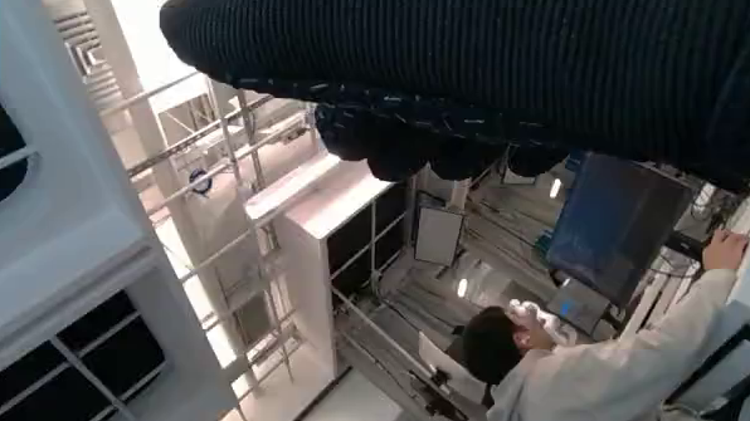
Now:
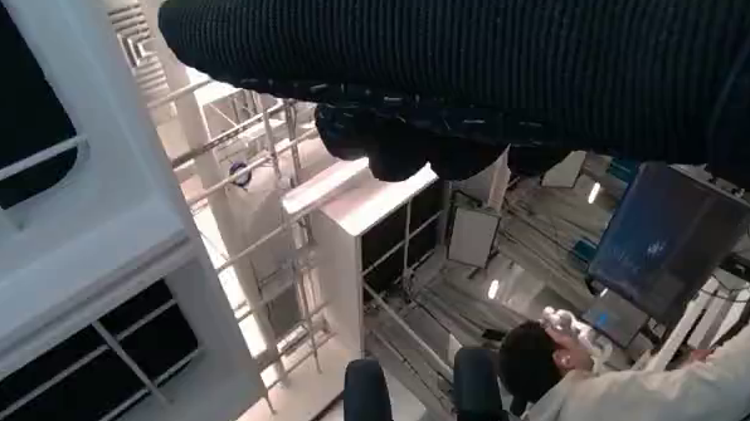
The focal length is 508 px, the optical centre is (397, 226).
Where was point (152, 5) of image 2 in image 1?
[101, 12]
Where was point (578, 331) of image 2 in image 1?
[543, 320]
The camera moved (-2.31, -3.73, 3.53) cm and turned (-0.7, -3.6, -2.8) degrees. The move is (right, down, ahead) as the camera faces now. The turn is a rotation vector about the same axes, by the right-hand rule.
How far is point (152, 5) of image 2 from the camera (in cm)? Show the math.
Same point in image 1: (101, 12)
Lens distortion: small
Corrected for the turn = (101, 12) rotated by (0.7, 3.6, 2.8) degrees = (151, -1)
Disparity in y = -1 - 5 = -6 px, too small to triangulate
Depth ≈ 206.7 cm
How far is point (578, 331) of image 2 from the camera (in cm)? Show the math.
Same point in image 1: (543, 320)
Lens distortion: small
Corrected for the turn = (543, 320) rotated by (0.7, 3.6, 2.8) degrees = (573, 323)
Disparity in y = 323 - 331 = -8 px, too small to triangulate
Depth ≈ 363.8 cm
